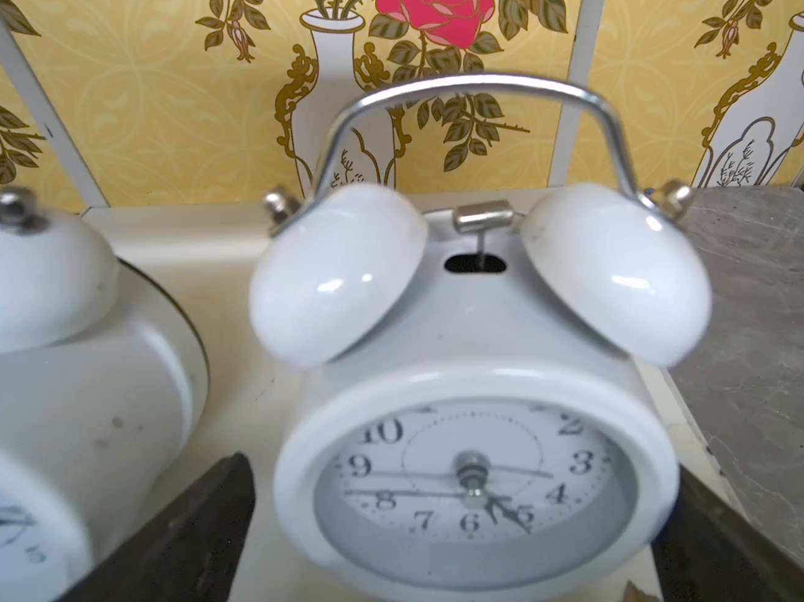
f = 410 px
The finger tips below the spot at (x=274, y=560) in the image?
no
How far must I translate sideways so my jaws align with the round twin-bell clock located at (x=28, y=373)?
left by 78 mm
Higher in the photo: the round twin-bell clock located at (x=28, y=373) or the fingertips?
the round twin-bell clock located at (x=28, y=373)
